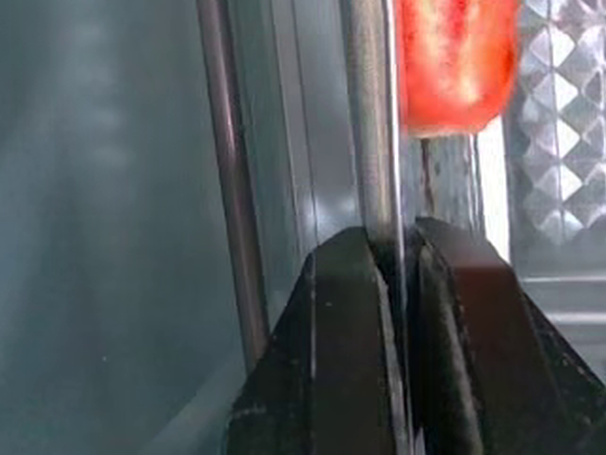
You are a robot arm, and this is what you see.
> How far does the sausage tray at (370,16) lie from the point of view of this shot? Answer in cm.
~8.2 cm.
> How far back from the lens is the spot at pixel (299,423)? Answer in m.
~0.063 m.
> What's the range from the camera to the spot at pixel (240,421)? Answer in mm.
~64 mm.
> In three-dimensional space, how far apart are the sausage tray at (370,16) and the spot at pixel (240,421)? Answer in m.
~0.046 m.
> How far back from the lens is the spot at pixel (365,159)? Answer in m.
~0.085 m.
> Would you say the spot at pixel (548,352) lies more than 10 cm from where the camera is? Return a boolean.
False
